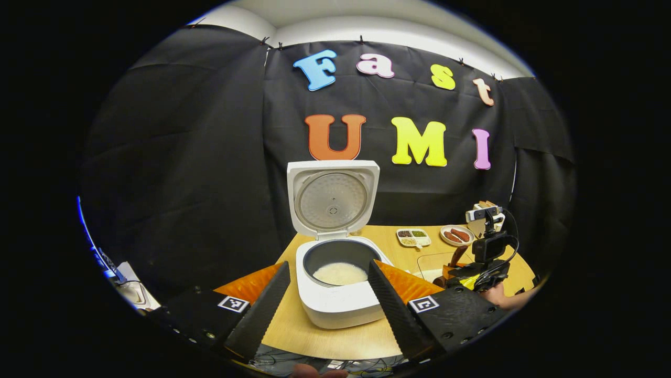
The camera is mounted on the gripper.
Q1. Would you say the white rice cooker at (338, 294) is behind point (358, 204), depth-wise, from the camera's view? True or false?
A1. false

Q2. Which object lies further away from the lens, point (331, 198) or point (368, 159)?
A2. I'd go with point (368, 159).

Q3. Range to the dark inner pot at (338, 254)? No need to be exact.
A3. The camera is 18 inches from the dark inner pot at (338, 254).

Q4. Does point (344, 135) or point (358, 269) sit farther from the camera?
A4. Point (344, 135) is farther.

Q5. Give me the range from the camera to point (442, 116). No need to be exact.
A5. Maybe 27 inches.

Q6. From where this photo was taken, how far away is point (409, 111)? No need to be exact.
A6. Maybe 28 inches.

